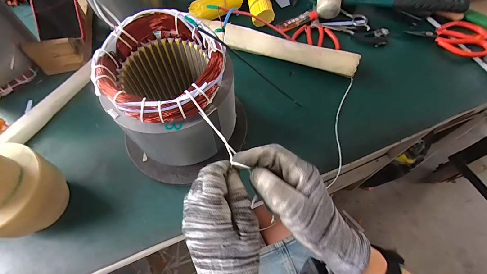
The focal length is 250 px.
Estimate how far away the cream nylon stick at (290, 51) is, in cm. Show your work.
Edge pixels: (200, 20), (360, 59)
Actual size ≈ 31.1 cm
Size in the image = sqrt((360 - 200)^2 + (59 - 20)^2) = 165 px
Depth = focal length * actual size / size in the image = 250 * 31.1 / 165 = 47.1 cm
